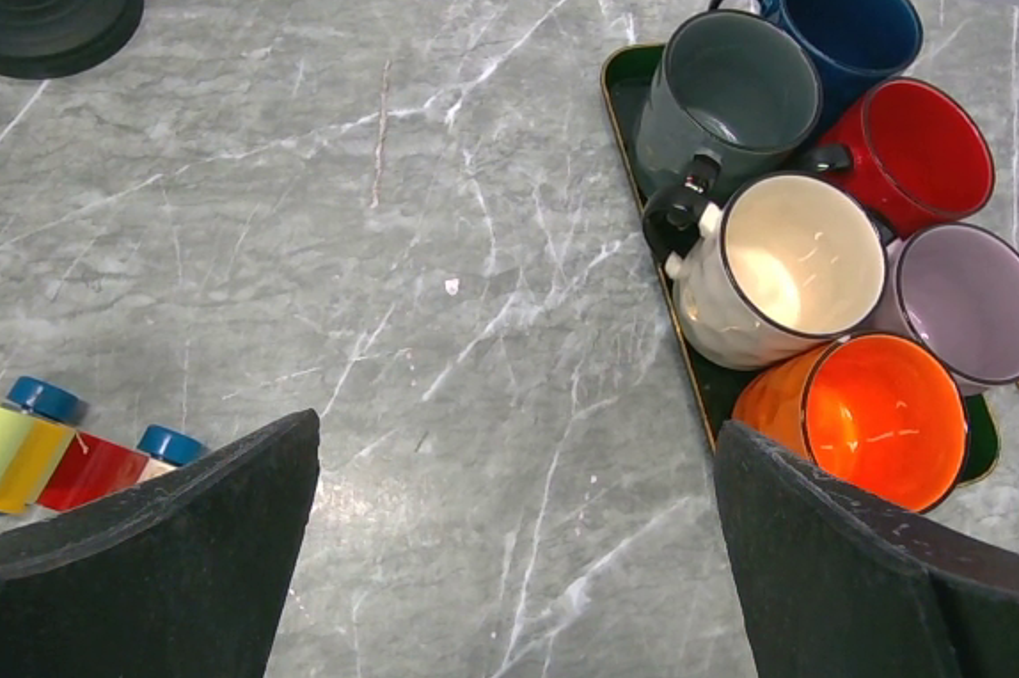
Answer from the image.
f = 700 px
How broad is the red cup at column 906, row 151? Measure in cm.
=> 9.1
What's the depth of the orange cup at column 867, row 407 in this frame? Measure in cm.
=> 38.1
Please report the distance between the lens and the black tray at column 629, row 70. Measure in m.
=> 0.455
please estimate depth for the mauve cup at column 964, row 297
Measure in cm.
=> 39.5
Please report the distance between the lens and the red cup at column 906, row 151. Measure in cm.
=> 41.5
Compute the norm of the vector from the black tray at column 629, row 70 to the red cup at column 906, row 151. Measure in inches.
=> 7.0
